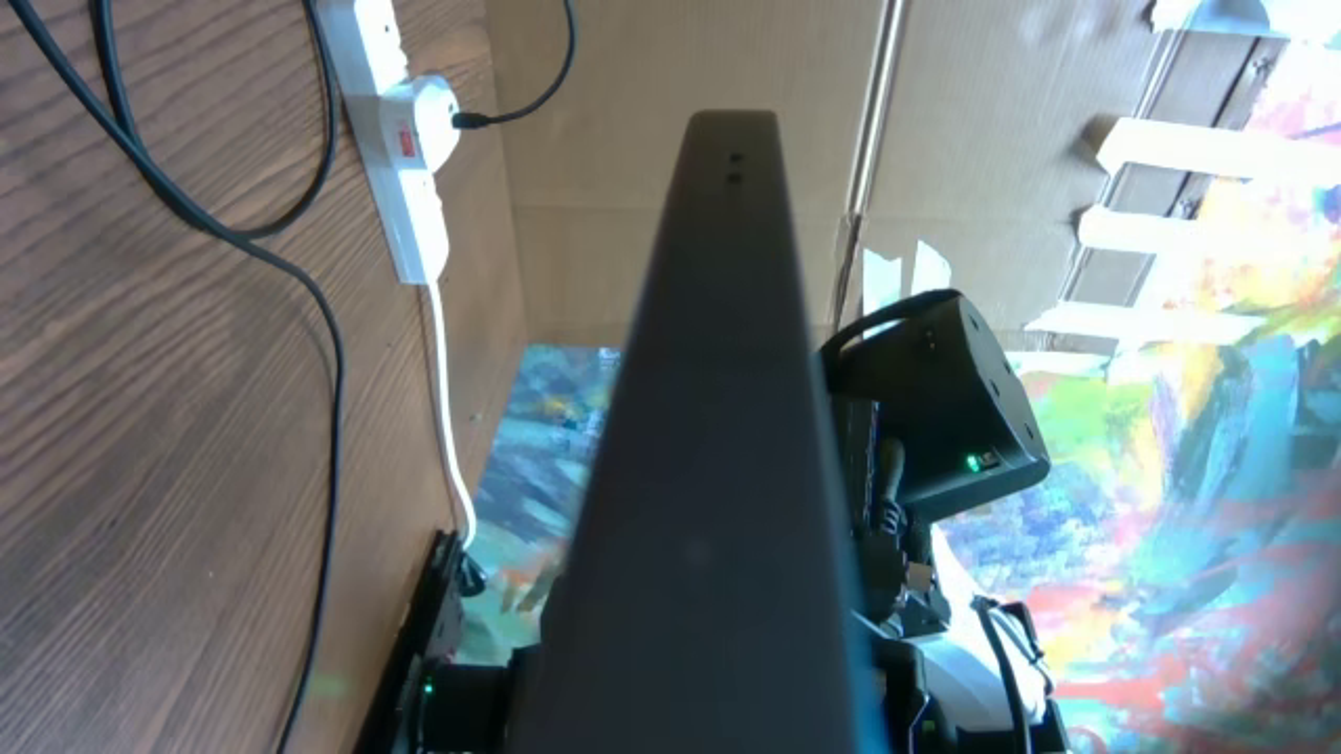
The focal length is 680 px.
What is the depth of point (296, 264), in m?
0.384
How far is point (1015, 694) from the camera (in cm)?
38.0
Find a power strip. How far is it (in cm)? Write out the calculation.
Position in the image: (403, 107)
Endpoints: (358, 148), (450, 120)
Size in the image = sqrt((450 - 358)^2 + (148 - 120)^2) = 96 px
Real size ≈ 6.4 cm
Depth = focal length * real size / size in the image = 680 * 6.4 / 96 = 45.3 cm
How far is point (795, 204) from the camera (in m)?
0.857
